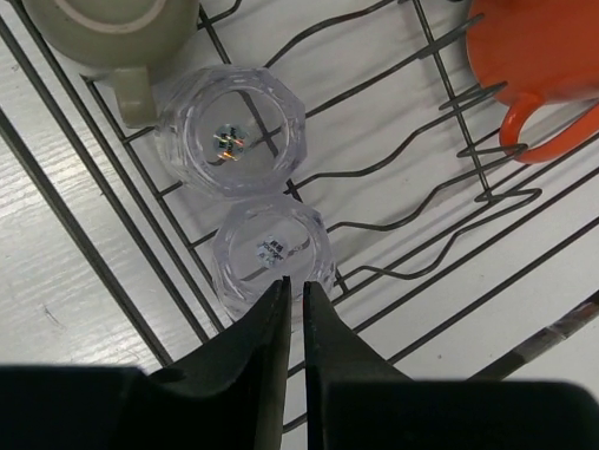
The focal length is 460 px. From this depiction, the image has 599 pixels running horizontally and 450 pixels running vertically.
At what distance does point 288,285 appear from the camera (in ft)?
0.47

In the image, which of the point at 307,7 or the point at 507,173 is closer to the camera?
the point at 307,7

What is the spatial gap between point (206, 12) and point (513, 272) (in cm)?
26.5

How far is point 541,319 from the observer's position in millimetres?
346

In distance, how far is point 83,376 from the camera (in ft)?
0.11

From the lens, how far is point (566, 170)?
0.33 metres

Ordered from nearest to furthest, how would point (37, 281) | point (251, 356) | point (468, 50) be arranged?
point (251, 356), point (37, 281), point (468, 50)

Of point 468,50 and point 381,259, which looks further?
point 381,259

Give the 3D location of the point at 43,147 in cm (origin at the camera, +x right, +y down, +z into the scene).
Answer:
(-12.6, -3.8, 23.0)

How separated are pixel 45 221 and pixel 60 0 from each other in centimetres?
12.0

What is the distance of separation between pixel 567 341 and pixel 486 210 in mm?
141

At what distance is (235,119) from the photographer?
16.5cm

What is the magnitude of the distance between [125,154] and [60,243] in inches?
2.25

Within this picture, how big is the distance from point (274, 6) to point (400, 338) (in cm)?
22.0

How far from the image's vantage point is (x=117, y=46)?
0.17 meters

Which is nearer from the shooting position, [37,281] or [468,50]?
[37,281]

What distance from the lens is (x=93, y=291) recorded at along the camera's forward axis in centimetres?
25.0

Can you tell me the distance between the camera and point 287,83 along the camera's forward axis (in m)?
0.26

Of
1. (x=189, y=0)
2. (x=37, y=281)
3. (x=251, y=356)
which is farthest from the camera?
(x=37, y=281)

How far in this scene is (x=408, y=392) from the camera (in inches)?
1.27

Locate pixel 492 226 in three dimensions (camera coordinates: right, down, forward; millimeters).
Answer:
(135, 1, 317)

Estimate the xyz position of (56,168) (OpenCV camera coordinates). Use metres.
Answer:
(-0.122, -0.028, 0.234)

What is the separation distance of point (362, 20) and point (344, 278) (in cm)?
15.3
